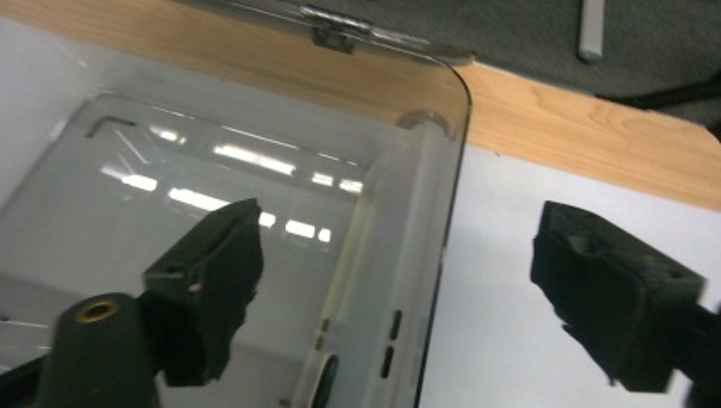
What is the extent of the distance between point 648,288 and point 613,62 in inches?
62.50

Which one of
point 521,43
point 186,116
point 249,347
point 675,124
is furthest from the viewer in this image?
point 521,43

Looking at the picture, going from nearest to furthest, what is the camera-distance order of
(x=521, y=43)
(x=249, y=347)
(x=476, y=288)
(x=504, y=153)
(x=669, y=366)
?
(x=669, y=366)
(x=249, y=347)
(x=476, y=288)
(x=504, y=153)
(x=521, y=43)

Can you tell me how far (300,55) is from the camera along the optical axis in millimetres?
274

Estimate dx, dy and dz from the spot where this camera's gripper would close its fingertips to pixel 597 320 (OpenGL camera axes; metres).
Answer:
(0.037, -0.016, 0.041)

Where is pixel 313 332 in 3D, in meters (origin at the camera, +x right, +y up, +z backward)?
(-0.025, -0.070, -0.202)

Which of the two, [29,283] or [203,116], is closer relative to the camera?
[29,283]

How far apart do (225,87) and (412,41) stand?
15.2 cm

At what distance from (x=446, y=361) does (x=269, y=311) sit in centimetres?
10.1

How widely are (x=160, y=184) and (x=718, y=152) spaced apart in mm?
435

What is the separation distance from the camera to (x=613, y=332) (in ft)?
0.222

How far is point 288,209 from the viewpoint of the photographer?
22.8cm

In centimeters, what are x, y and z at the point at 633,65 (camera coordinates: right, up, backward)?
(97.0, 49.0, -130.1)

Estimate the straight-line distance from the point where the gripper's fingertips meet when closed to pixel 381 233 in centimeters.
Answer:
11.7

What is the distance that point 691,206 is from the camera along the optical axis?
26.3cm

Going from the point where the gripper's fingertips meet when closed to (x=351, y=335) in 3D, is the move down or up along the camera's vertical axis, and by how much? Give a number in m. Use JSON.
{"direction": "down", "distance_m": 0.065}

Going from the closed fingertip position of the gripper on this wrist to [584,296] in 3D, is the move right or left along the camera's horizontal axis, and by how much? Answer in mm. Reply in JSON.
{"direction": "right", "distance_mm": 37}

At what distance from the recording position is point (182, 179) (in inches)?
8.99

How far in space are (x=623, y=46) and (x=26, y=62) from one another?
5.487ft

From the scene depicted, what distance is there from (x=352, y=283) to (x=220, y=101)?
0.154 m

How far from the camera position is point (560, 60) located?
1283mm

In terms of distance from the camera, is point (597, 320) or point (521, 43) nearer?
point (597, 320)

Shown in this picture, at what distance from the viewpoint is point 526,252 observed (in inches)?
9.21

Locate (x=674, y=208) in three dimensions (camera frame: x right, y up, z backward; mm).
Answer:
(223, -3, -260)

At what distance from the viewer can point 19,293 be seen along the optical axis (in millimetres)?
194

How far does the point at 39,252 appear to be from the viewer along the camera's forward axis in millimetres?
202
